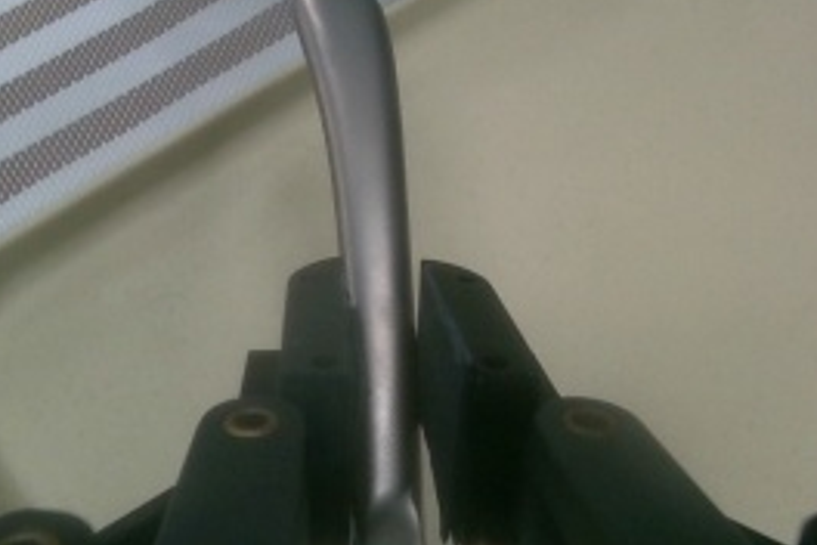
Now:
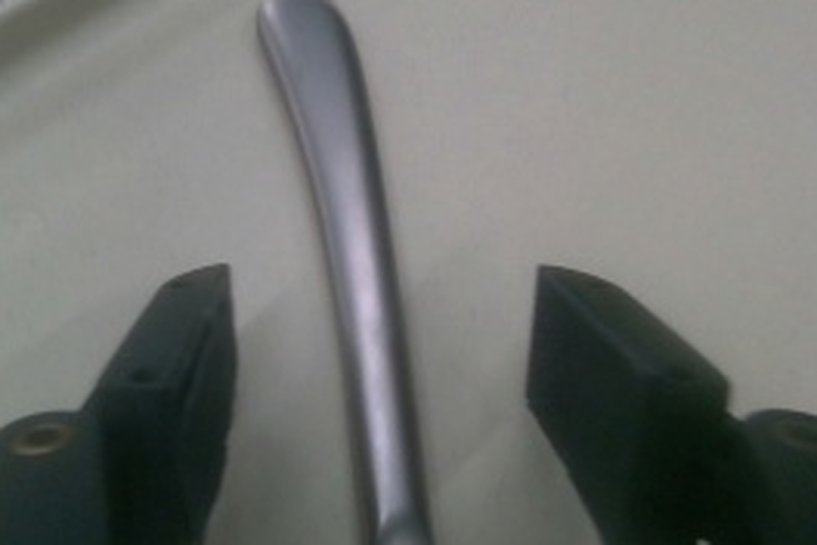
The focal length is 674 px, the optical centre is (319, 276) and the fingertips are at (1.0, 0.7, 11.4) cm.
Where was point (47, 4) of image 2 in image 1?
[195, 139]
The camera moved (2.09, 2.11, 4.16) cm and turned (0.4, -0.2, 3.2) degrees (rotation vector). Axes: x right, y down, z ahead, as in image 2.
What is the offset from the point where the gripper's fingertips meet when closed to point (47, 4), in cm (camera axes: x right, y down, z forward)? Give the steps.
Same point in image 1: (195, 139)
Lens distortion: small
With the camera's turn undone = (195, 139) rotated by (-0.4, 0.2, -3.2) degrees = (190, 151)
Disparity in y = 151 − 4 = 147 px
Pixels from centre = 151 − 276 = -125 px
Depth = (focal length × move down − pixels from centre × move ahead) / disparity = (674 × 2.11 − (-125) × 4.16) / 147 = (1422.14 − (-520)) / 147 = 1942.14 / 147 = 13.2 cm
Right of the camera = (x − centre x) × depth / focal length = (47 − 319) × 13.2 / 674 = -5.3 cm
Down from the camera = (y − centre y) × depth / focal length = (4 − 276) × 13.2 / 674 = -5.3 cm
From the fingertips = (right, down, depth) − fingertips = (-5.3, -5.3, 13.2) − (1.0, 0.7, 11.4) = (-6.3, -6.0, 1.8) cm
Is that point where the fingertips would close? no
